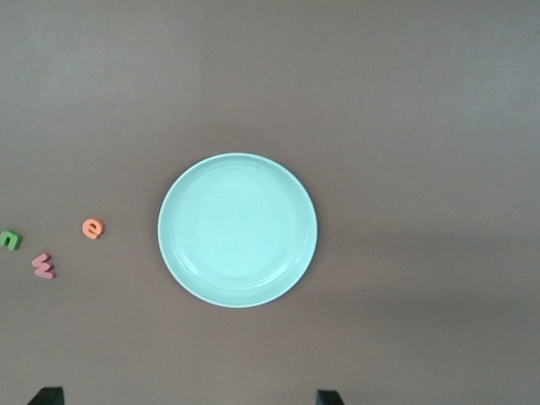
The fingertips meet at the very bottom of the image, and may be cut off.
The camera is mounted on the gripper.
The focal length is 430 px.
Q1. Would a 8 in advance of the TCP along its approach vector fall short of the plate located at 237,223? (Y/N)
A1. Y.

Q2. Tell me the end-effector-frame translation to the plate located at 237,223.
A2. Right by 1.4 in; up by 1.6 in; forward by 15.5 in.

